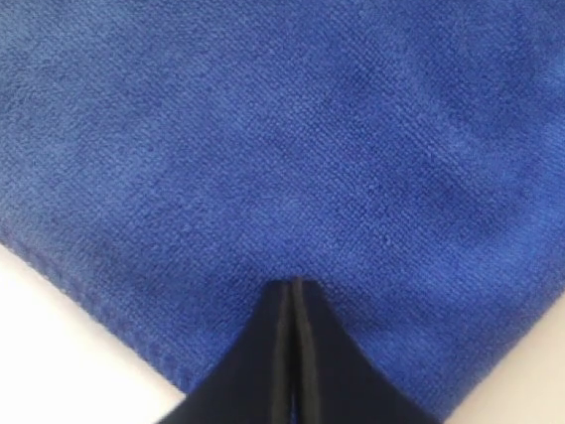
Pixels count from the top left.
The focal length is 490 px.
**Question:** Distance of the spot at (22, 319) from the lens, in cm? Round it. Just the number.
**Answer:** 12

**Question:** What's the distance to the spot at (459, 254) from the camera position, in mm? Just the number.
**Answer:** 124

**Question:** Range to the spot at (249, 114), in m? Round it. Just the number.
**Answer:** 0.12

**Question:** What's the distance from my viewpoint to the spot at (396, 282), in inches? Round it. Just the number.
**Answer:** 5

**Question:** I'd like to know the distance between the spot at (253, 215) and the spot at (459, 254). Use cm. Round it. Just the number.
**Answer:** 5

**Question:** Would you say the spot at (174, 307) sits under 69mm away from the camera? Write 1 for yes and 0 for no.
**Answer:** 0

